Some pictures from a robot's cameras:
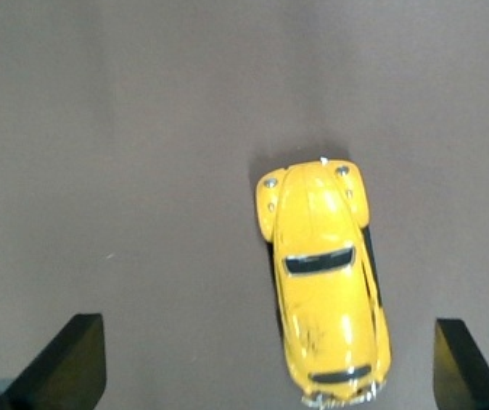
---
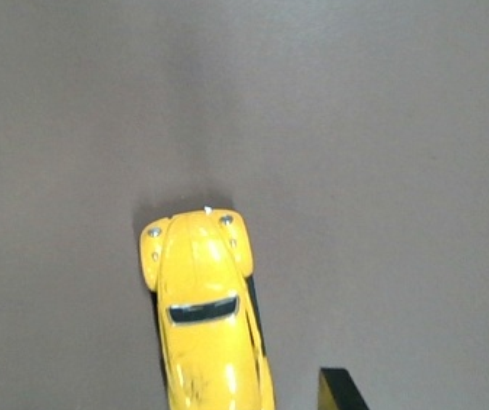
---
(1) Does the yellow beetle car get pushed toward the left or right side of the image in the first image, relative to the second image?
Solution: right
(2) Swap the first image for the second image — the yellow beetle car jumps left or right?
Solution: left
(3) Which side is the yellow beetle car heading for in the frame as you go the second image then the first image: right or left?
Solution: right
